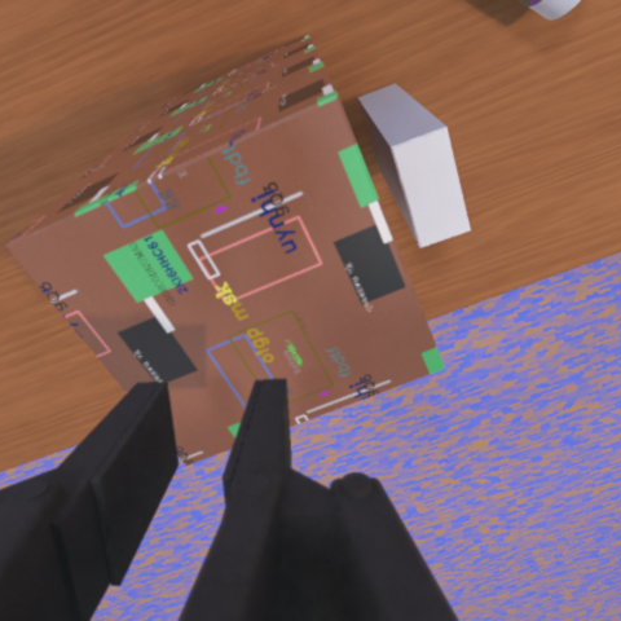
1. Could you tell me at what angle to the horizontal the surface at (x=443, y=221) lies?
About 0°
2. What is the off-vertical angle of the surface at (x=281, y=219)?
About 90°
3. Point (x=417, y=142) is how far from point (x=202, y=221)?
About 0.12 meters
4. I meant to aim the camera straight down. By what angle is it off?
About 30°
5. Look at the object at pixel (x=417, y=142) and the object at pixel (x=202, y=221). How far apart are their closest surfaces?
About 0.01 meters
